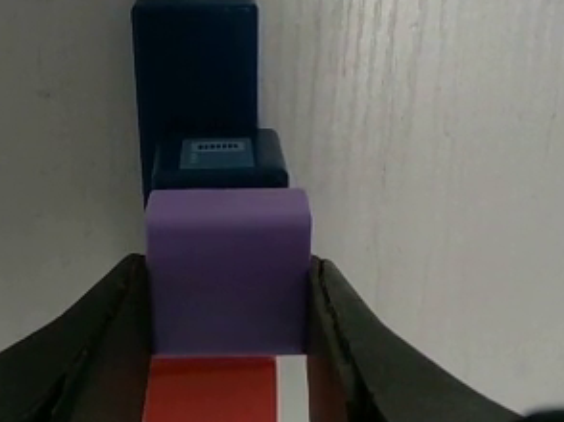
what depth is the purple block at 227,246 at
I need it in centimeters. Leave out the unit.
Answer:
13.8
What distance is the red block at 213,407 from the camera at, in centimeters? Leave out the unit.
Answer:
16.7
What width must the gripper clear to close on the purple block at 227,246, in centimeters? Leave out the unit.
Answer:
2.9
